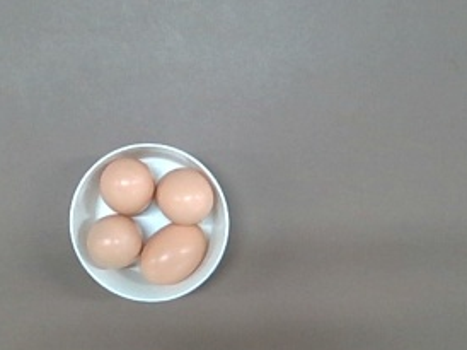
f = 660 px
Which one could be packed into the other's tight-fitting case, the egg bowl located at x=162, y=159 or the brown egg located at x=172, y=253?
the brown egg
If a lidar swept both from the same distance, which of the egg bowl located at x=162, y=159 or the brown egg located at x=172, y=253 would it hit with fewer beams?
the brown egg
